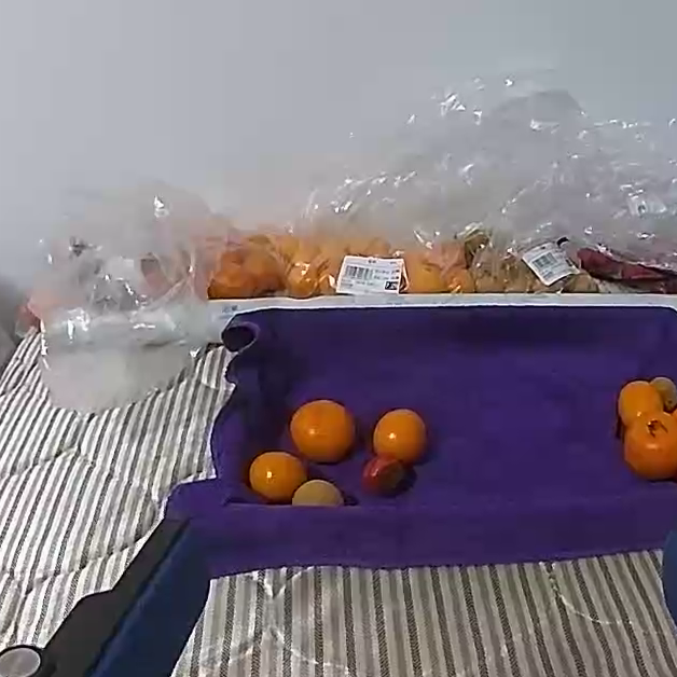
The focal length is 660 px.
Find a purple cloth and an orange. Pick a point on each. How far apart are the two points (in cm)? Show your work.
Purple cloth: pixel (522, 474), depth ≈ 40.4 cm
Orange: pixel (325, 430), depth ≈ 39.9 cm
Offset in the image plane ≈ 12.4 cm
Depth offset = 40.4 - 39.9 = 0.5 cm
Total distance = √(offset in the image plane² + depth offset²) = √(12.4² + 0.5²) = 12.4 cm
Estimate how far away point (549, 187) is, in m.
0.610
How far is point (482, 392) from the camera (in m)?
0.473
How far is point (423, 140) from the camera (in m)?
0.613
